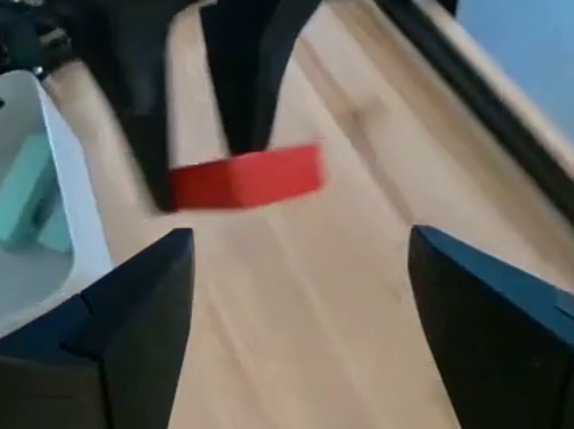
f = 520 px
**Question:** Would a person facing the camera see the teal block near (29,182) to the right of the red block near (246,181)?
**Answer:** Yes.

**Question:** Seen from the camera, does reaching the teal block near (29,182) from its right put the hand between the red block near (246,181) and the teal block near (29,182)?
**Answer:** Yes.

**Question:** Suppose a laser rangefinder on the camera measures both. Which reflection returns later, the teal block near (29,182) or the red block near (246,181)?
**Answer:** The teal block.

